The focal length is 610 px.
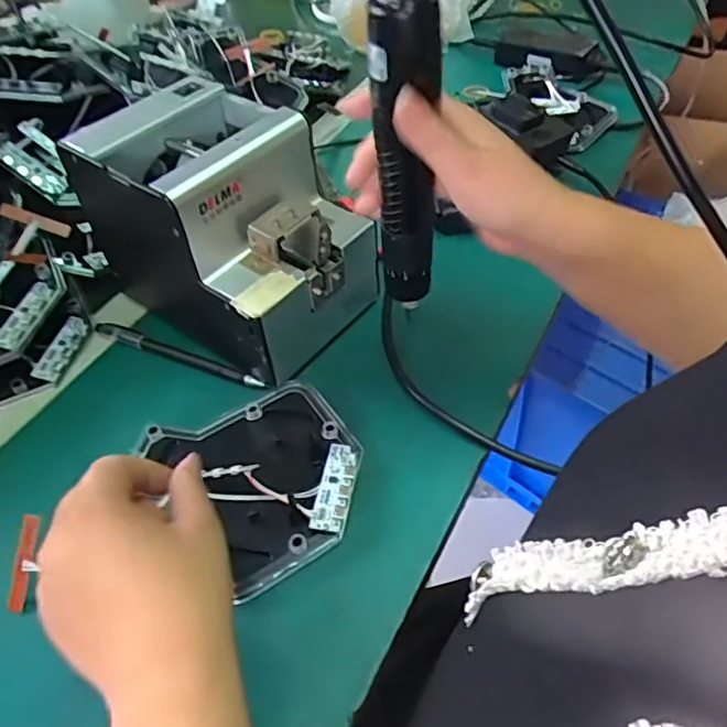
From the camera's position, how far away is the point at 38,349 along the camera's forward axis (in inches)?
19.27

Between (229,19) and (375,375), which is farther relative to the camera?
(229,19)

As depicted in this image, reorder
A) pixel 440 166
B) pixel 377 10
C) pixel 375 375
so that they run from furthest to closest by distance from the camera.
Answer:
pixel 375 375, pixel 440 166, pixel 377 10

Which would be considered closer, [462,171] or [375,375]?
[462,171]

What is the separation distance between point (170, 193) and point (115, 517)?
0.20m

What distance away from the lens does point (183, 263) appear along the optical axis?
516 mm

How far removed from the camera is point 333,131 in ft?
2.28

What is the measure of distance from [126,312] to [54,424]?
11.5 cm

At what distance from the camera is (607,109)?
67.5 cm

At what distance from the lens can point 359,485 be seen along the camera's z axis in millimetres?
385

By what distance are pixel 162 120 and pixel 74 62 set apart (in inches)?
8.92

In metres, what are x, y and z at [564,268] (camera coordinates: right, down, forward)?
(0.120, -0.057, 0.364)

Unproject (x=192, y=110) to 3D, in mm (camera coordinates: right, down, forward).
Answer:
(-128, -189, 459)

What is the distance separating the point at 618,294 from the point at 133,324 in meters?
0.37

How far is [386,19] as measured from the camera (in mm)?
300

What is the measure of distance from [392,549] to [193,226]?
23.7cm

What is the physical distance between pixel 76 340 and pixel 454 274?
324 millimetres

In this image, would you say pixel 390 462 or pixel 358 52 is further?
pixel 358 52

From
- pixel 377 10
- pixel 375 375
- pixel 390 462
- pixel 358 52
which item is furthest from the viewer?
pixel 358 52

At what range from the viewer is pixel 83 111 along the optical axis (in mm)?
577

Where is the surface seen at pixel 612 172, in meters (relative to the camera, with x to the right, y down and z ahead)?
(0.264, -0.202, 0.648)

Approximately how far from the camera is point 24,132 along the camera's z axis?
1.856 feet

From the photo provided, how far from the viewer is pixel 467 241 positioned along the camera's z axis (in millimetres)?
547
